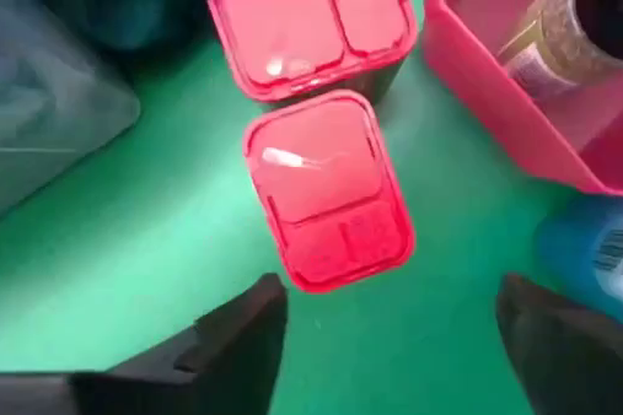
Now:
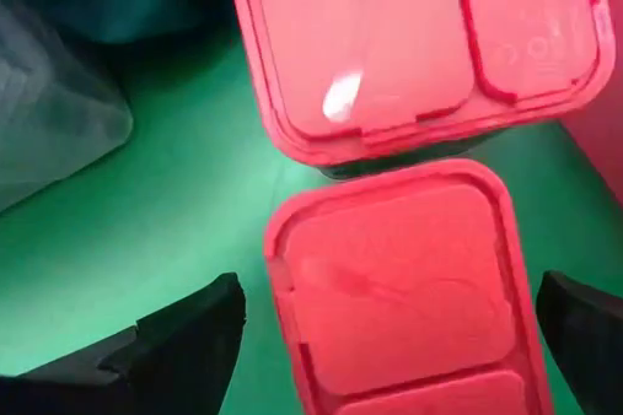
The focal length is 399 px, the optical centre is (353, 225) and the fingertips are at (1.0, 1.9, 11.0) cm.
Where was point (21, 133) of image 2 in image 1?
[78, 111]
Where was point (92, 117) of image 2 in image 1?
[115, 99]
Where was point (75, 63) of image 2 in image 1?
[103, 64]
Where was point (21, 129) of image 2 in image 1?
[79, 109]
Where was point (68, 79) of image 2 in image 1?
[100, 75]
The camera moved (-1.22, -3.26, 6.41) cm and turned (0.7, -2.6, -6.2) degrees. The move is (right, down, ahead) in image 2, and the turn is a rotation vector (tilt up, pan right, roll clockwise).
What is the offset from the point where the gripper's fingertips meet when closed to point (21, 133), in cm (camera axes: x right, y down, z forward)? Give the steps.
In image 1: (78, 111)
Lens distortion: small
Corrected for the turn = (78, 111) rotated by (-0.7, 2.6, 6.2) degrees = (118, 92)
Shift in x = 118 - 21 = 97 px
Pixels from centre = 118 - 353 = -235 px
Depth = (focal length * move right - pixels from centre * move ahead) / shift = (399 * (-1.22) - (-235) * 6.41) / 97 = (-486.78 - (-1506.35)) / 97 = 1019.57 / 97 = 10.5 cm
Right of the camera ≈ -8.9 cm
Down from the camera ≈ -2.5 cm
From the fingertips = (right, down, depth) - fingertips = (-8.9, -2.5, 10.5) - (1.0, 1.9, 11.0) = (-9.9, -4.4, -0.5) cm
If I closed now, would that point be between the fingertips? no
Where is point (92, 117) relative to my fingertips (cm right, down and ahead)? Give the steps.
In image 1: (115, 99)
Lens distortion: small
Corrected for the turn = (115, 99) rotated by (-0.7, 2.6, 6.2) degrees = (154, 84)
Shift in x = 154 - 92 = 62 px
Pixels from centre = 154 - 353 = -199 px
Depth = (focal length * move right - pixels from centre * move ahead) / shift = (399 * (-1.22) - (-199) * 6.41) / 62 = (-486.78 - (-1275.59)) / 62 = 788.81 / 62 = 12.7 cm
Right of the camera = (x - centre x) * depth / focal length = (92 - 353) * 12.7 / 399 = -8.3 cm
Down from the camera = (y - centre y) * depth / focal length = (117 - 225) * 12.7 / 399 = -3.4 cm
From the fingertips = (right, down, depth) - fingertips = (-8.3, -3.4, 12.7) - (1.0, 1.9, 11.0) = (-9.3, -5.3, 1.7) cm
If I closed now, would that point be between the fingertips? no
